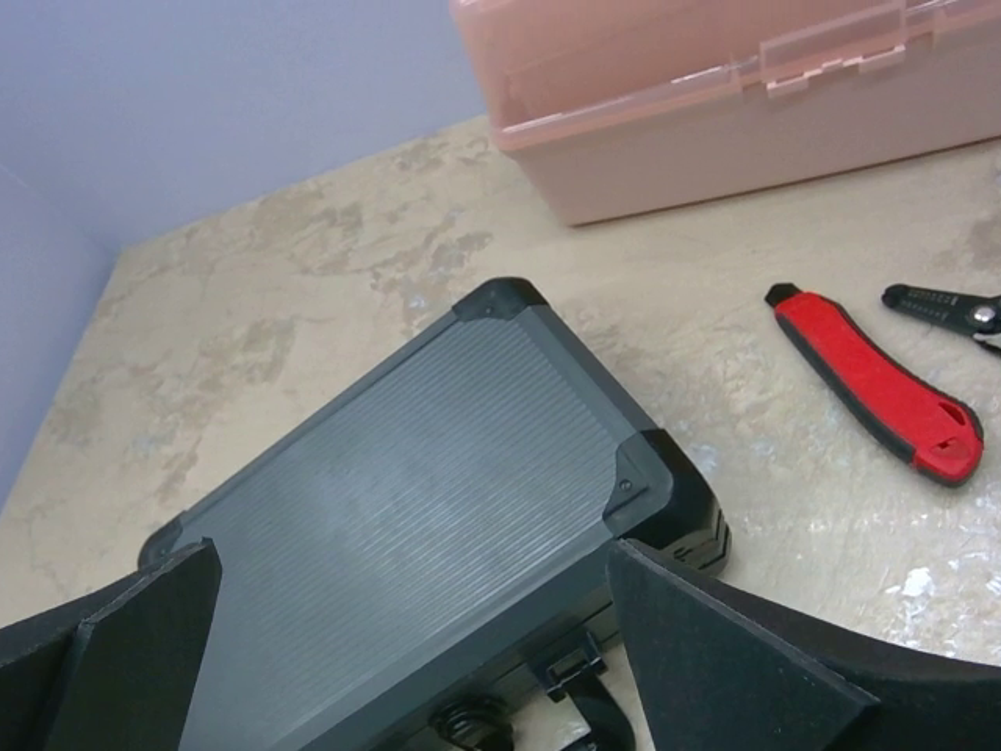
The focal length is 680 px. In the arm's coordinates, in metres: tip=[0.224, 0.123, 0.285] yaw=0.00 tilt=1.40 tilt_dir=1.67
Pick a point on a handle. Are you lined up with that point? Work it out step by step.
Handle: pixel (915, 418)
Going straight down, the gripper lands at: (687, 740)
Offset right in the picture ≈ 0.152 m
Offset up in the picture ≈ 0.132 m
Picture right, in the arm's axes = (cos(yaw), sin(yaw)) = (cos(0.00), sin(0.00)) = (1.000, 0.000)
Picture up, in the arm's axes = (-sin(yaw), cos(yaw)) = (0.000, 1.000)
Move = offset right * picture right + offset up * picture up = 0.152 * (1.000, 0.000) + 0.132 * (0.000, 1.000) = (0.152, 0.132) m
Goal = tip + move = (0.224, 0.123) + (0.152, 0.132) = (0.376, 0.255) m
Length of the move = sqrt(0.152^2 + 0.132^2) = 0.201 m
Lined up (within 0.02 m)? 0.201 >= 0.02, so no
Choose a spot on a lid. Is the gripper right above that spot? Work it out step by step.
Lid: pixel (588, 63)
Going straight down, the gripper lands at: (687, 740)
Offset right in the picture ≈ 0.056 m, ignoring height (the point only appears left of the landing spot because of the viewpoint)
Offset up in the picture ≈ 0.351 m
Picture right, in the arm's axes = (cos(yaw), sin(yaw)) = (cos(0.00), sin(0.00)) = (1.000, 0.000)
Picture up, in the arm's axes = (-sin(yaw), cos(yaw)) = (0.000, 1.000)
Move = offset right * picture right + offset up * picture up = 0.056 * (1.000, 0.000) + 0.351 * (0.000, 1.000) = (0.056, 0.351) m
Goal = tip + move = (0.224, 0.123) + (0.056, 0.351) = (0.280, 0.474) m
Length of the move = sqrt(0.056^2 + 0.351^2) = 0.355 m
Lined up (within 0.02 m)? 0.355 >= 0.02, so no
